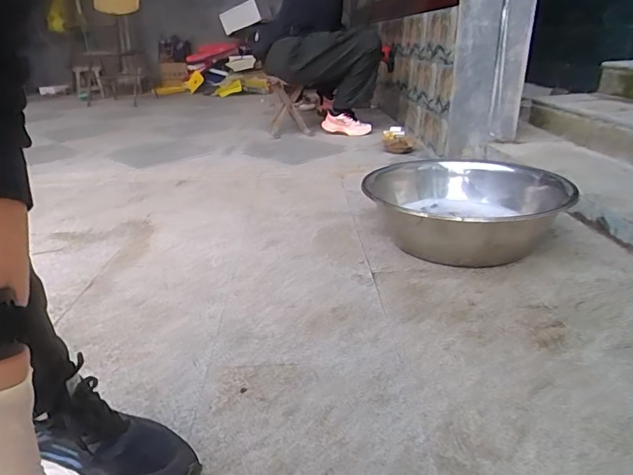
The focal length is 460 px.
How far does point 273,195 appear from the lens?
142.8 centimetres

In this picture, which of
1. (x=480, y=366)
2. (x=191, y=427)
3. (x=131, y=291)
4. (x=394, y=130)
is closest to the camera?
(x=191, y=427)

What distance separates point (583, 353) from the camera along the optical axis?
696mm

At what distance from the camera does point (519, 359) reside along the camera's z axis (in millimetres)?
686

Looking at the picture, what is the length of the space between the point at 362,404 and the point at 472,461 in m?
0.150

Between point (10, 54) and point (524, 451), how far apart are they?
613mm

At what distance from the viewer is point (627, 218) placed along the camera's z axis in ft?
3.343

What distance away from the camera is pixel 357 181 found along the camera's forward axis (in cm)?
152.5

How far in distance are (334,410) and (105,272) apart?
0.651m

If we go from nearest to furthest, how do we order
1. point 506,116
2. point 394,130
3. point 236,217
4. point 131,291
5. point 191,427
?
point 191,427 → point 131,291 → point 236,217 → point 506,116 → point 394,130

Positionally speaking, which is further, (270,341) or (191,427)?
(270,341)

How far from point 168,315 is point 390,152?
1.256 metres

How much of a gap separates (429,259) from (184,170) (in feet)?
3.648

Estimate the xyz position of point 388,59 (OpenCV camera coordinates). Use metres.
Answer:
(0.385, -0.949, 2.459)

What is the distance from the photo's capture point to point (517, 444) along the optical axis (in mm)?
548

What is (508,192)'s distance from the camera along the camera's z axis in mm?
1158

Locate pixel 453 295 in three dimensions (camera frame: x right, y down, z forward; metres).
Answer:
(0.255, 0.109, 0.859)

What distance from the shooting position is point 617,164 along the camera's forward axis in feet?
4.454

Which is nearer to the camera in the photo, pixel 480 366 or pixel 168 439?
pixel 168 439

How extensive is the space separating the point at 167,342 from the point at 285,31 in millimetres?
1603

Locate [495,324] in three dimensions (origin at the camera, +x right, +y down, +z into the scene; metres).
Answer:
(0.298, 0.144, 0.767)

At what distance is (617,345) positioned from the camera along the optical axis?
2.340 feet

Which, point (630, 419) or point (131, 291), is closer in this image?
point (630, 419)
